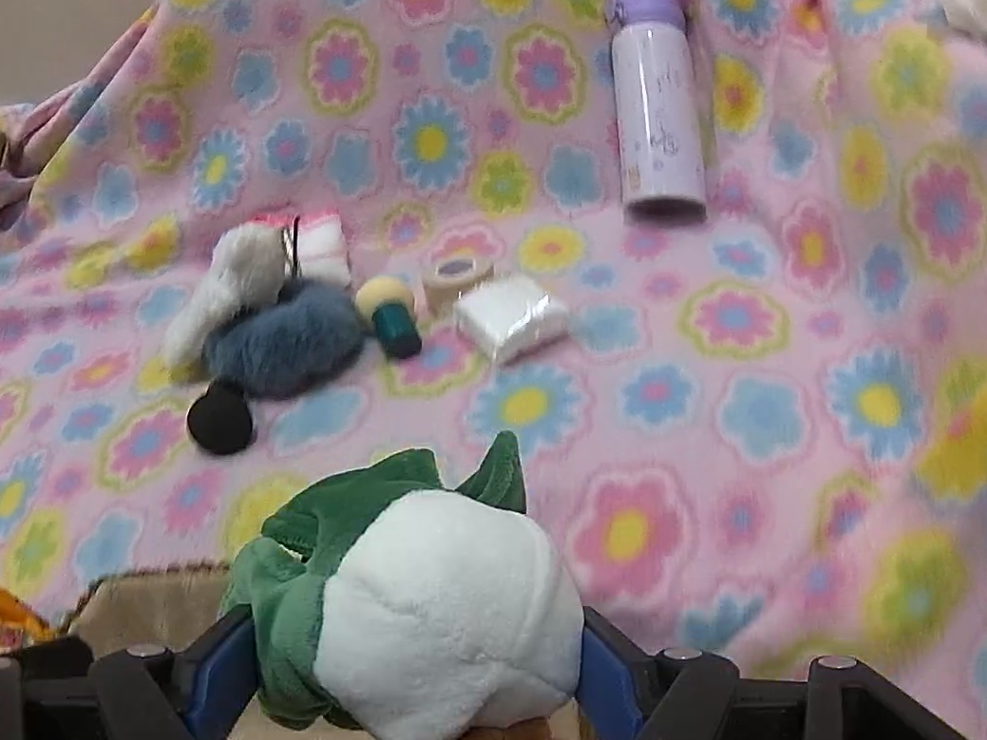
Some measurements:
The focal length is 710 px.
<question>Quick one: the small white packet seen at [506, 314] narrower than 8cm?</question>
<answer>Yep.</answer>
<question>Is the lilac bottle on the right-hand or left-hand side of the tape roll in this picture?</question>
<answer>Right.</answer>
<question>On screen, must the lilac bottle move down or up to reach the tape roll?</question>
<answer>Down.</answer>
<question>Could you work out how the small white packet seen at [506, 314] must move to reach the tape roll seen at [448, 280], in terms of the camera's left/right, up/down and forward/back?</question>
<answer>Left 3.1cm, then up 3.1cm, then forward 4.6cm.</answer>
